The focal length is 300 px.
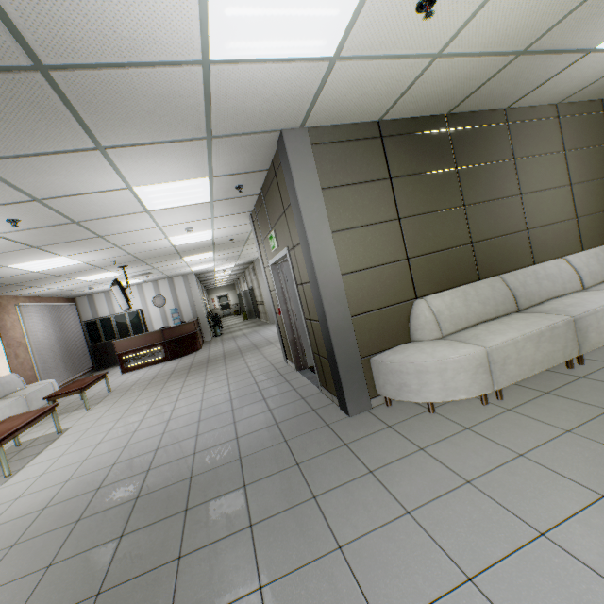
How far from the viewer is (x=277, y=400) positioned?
4.53 meters

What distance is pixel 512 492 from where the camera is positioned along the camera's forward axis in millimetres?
1948

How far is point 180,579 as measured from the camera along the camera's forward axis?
1894 millimetres

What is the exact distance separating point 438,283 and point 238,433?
124 inches

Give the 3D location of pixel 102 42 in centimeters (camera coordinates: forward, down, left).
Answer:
(180, -154, 119)

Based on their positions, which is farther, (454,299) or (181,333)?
(181,333)

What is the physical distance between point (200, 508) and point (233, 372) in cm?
450

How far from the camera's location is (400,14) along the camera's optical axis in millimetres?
2117

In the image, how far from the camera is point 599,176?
4.67 meters

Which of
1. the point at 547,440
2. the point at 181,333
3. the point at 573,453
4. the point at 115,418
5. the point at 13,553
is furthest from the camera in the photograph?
the point at 181,333

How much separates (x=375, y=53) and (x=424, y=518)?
3.43 m

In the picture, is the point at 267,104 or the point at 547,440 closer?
the point at 547,440

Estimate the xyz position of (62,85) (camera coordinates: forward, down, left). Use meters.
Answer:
(2.03, -1.45, 1.61)

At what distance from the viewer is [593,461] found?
2031mm

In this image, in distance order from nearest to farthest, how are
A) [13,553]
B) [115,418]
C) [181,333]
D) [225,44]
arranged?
[225,44] → [13,553] → [115,418] → [181,333]

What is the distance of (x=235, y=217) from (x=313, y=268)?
3.62m

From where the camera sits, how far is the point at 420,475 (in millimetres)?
2295

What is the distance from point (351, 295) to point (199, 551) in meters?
2.63

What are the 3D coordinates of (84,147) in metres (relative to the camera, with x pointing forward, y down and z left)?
(2.76, -1.41, 1.99)

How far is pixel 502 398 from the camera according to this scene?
3.06 meters

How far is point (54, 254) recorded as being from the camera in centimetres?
585

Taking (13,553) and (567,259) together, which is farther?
(567,259)

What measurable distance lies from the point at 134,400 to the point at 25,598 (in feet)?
16.0
